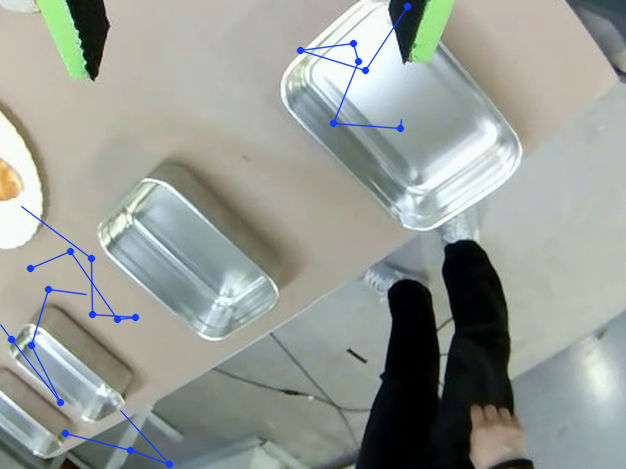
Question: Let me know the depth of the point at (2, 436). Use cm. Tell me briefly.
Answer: The point at (2, 436) sits 254cm from the camera.

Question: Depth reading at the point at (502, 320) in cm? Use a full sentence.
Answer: The image puts the point at (502, 320) at a depth of 118cm.

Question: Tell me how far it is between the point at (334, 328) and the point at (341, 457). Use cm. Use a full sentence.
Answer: A straight line from the point at (334, 328) to the point at (341, 457) would be 79cm long.

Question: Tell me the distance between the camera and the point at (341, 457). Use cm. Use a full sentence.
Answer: The distance between the lens and the point at (341, 457) is 219cm.

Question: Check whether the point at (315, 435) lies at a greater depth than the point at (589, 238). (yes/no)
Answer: Yes

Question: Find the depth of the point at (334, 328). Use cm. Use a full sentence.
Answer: Along the camera's viewing axis, the point at (334, 328) is 179cm out.

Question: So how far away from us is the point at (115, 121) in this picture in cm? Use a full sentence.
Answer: Looking through the camera, the point at (115, 121) is about 51cm away.

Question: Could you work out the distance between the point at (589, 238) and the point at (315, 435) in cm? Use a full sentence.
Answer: The direct distance between the point at (589, 238) and the point at (315, 435) works out to 137cm.

